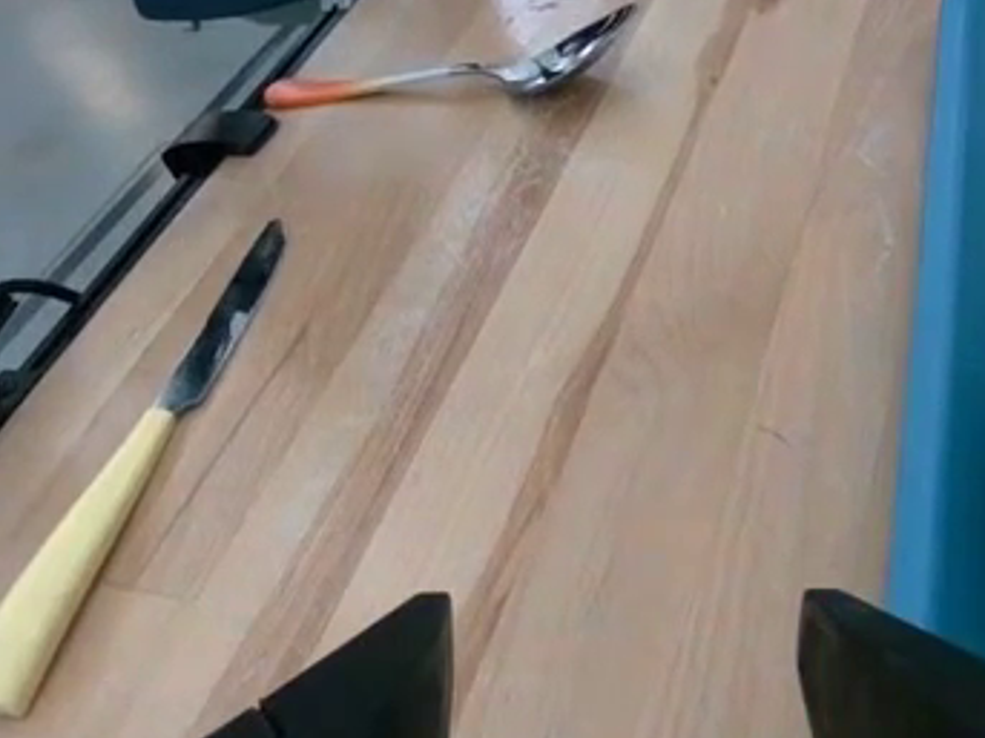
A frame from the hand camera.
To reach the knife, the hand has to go left.
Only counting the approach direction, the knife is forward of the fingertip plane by 17.4 cm.
